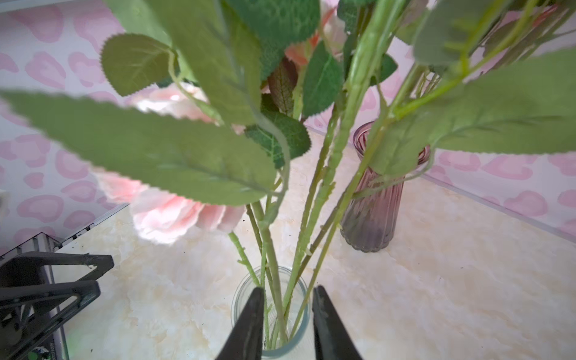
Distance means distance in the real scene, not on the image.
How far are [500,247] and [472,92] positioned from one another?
0.464 metres

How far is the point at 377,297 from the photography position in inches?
13.48

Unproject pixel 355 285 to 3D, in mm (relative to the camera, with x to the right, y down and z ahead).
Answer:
(118, 173, 358)

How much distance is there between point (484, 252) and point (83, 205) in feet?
3.008

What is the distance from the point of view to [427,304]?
0.330 m

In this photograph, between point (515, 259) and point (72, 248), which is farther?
point (72, 248)

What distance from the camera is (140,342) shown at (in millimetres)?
328

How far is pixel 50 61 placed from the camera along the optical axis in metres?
0.404

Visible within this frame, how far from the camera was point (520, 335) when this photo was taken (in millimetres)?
295

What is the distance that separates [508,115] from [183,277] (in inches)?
18.51

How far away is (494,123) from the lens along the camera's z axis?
3.29 inches

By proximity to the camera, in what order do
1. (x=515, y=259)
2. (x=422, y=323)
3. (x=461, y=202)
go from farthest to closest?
(x=461, y=202), (x=515, y=259), (x=422, y=323)

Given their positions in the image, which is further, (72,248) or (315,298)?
(72,248)

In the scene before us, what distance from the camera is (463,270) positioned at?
359mm

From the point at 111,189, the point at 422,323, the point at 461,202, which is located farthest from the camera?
the point at 461,202

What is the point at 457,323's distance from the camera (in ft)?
1.018

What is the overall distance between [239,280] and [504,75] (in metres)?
0.409

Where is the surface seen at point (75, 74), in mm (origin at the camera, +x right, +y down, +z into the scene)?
(-457, -212, 435)

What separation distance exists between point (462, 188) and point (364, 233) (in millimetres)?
320

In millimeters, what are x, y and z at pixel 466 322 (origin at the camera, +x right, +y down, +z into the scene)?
(271, 203, 310)

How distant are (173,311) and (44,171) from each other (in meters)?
0.436

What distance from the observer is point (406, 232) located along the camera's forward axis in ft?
1.365

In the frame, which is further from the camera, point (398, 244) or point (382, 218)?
point (398, 244)
